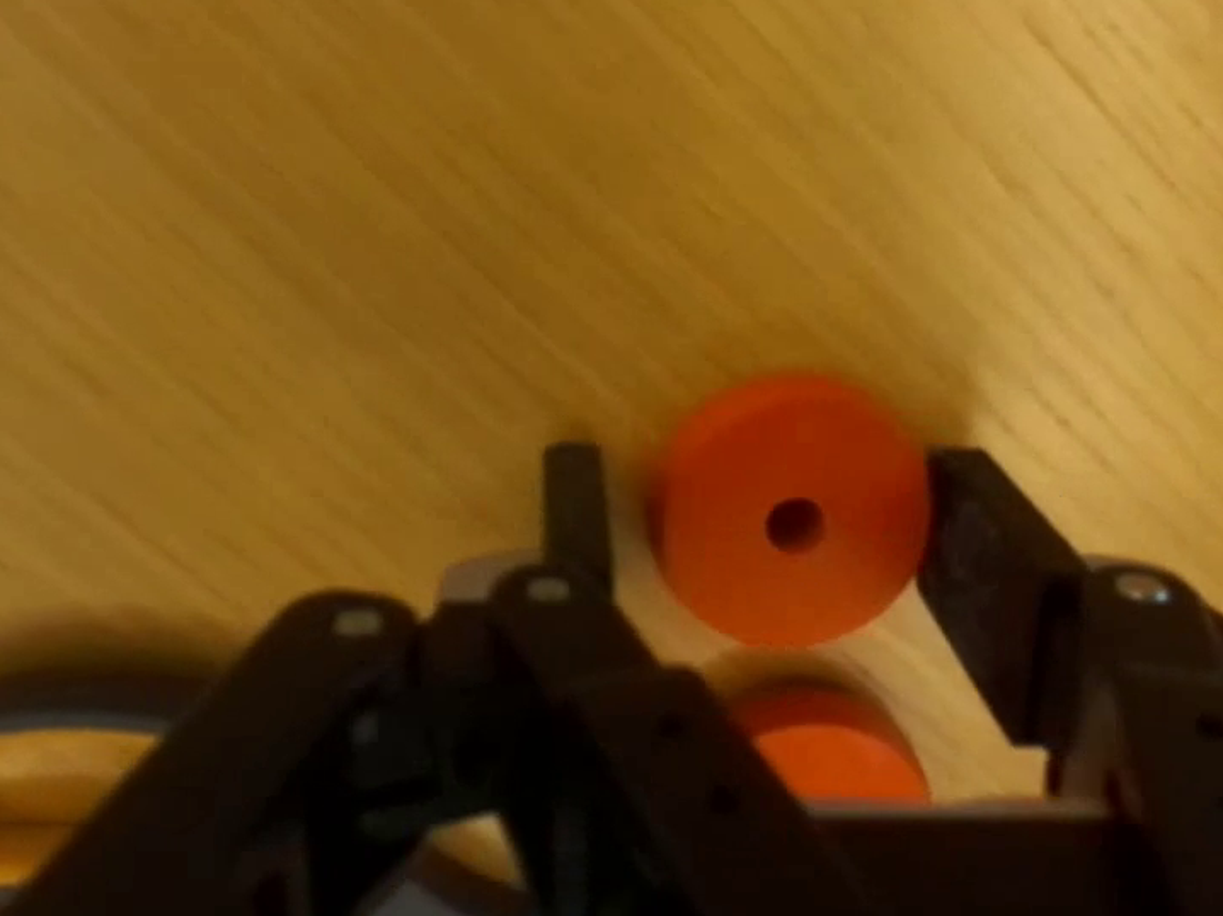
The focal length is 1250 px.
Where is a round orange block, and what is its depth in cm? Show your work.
Pixel: (787, 503)
Edge pixels: (651, 510), (929, 510)
Size in the image = 929 − 651 = 278 px
Real size ≈ 3.6 cm
Distance from the camera = focal length × real size / size in the image = 1250 × 3.6 / 278 = 16.2 cm
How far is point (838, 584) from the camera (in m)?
0.162
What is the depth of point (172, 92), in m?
0.151
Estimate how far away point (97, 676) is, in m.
0.171
